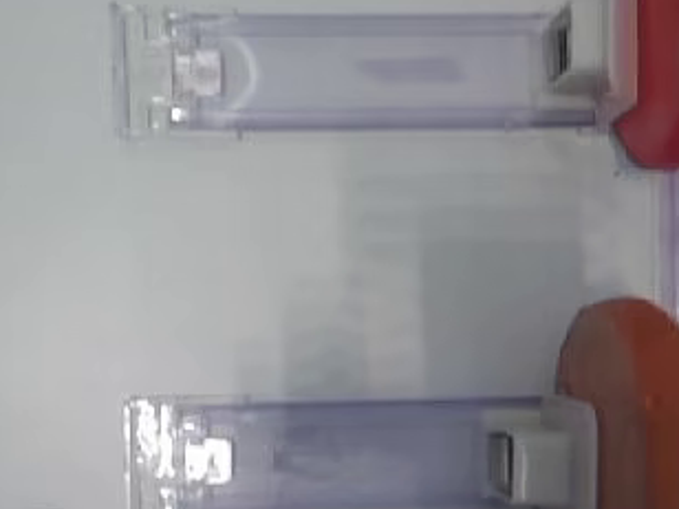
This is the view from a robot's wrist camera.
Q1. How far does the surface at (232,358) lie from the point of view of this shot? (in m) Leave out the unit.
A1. 0.327

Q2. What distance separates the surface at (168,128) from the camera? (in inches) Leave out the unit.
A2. 12.9

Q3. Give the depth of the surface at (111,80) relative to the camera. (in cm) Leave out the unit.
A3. 32.8

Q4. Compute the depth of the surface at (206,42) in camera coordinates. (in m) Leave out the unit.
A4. 0.330

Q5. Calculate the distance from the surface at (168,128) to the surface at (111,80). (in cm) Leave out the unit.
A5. 2.2

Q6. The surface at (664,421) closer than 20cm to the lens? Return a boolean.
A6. false

